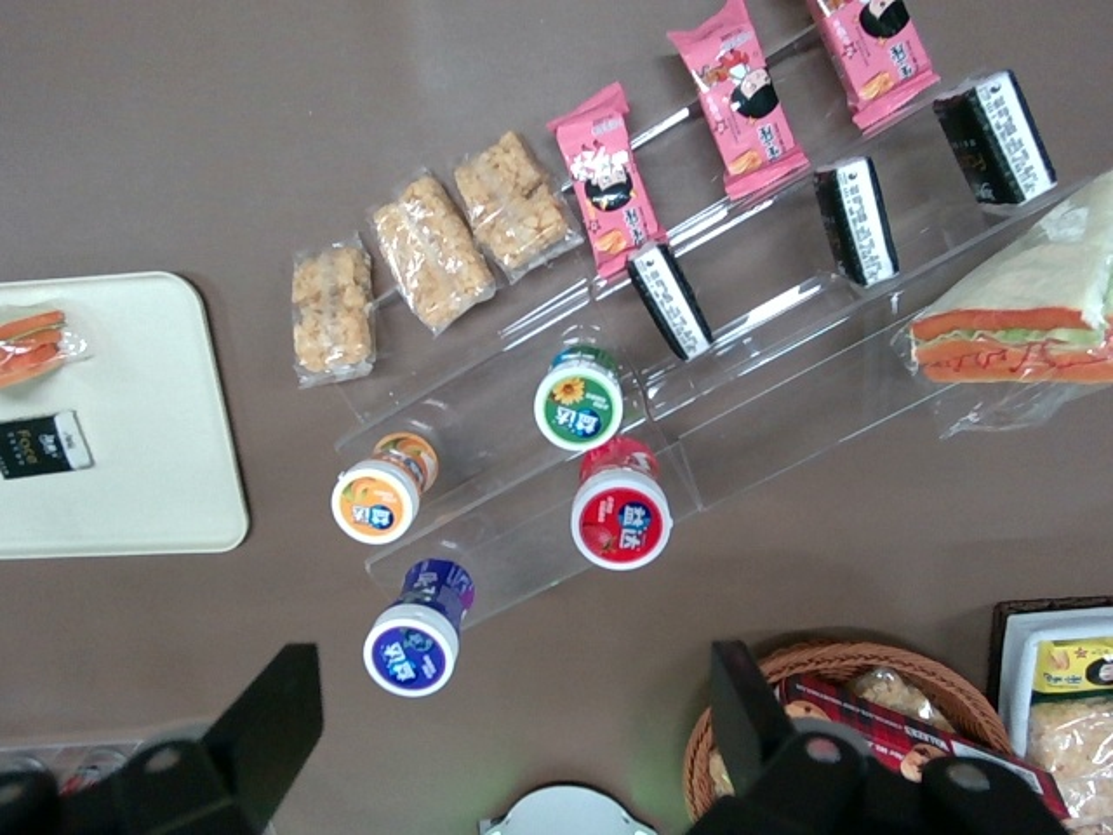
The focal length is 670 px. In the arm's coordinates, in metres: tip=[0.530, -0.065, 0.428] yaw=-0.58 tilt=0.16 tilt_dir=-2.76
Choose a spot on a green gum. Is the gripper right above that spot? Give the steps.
Green gum: at (578, 406)
Going straight down, the gripper lands at: (590, 391)
Error right in the picture: about -0.008 m
Error up in the picture: about -0.009 m
Picture right, in the arm's axes = (cos(yaw), sin(yaw)) = (cos(-0.58), sin(-0.58)) = (0.836, -0.548)
Picture up, in the arm's axes = (-sin(yaw), cos(yaw)) = (0.548, 0.836)
Move = error right * picture right + error up * picture up = -0.008 * (0.836, -0.548) + (-0.009) * (0.548, 0.836) = (-0.012, -0.003) m
Target = tip + move = (0.530, -0.065) + (-0.012, -0.003) = (0.518, -0.068) m
Length of the move = sqrt((-0.012)^2 + (-0.003)^2) = 0.012 m
Lined up (within 0.02 m)? 0.012 < 0.02, so yes
